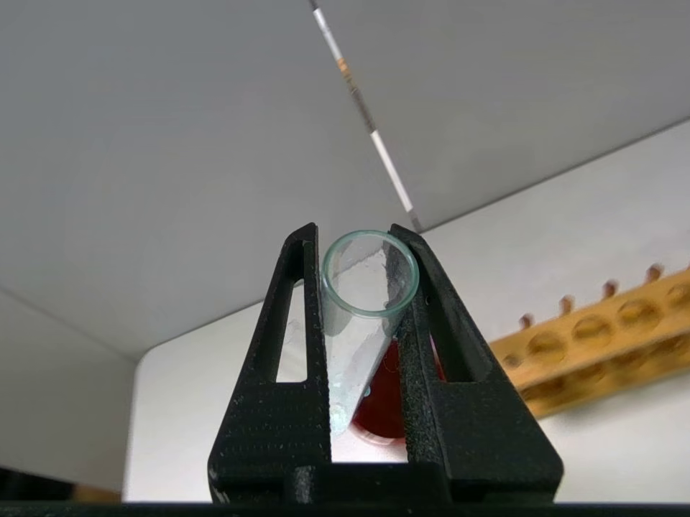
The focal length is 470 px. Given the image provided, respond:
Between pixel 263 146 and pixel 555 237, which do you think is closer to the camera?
pixel 263 146

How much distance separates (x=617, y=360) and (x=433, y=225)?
0.219m

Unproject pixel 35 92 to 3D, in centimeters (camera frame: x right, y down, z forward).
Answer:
(-22.2, -11.9, 31.4)

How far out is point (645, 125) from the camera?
0.467m

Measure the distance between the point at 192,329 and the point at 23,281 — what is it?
0.650 ft

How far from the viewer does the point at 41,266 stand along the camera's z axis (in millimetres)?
447

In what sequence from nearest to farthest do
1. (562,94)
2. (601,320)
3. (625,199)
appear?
1. (601,320)
2. (562,94)
3. (625,199)

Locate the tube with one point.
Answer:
[361, 315]

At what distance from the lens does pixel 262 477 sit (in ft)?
0.217

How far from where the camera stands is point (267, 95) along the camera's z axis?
356mm

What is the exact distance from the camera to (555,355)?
1.027ft

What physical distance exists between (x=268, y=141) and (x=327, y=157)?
0.056 meters

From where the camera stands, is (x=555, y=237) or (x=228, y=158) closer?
(x=228, y=158)

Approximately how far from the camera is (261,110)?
365 mm

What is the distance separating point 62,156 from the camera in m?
0.358

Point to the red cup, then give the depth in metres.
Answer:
(386, 408), 0.378 metres

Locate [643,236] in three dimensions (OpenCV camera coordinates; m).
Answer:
(0.261, -0.019, 0.422)

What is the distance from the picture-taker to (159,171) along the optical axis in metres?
0.391

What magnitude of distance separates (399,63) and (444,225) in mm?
204
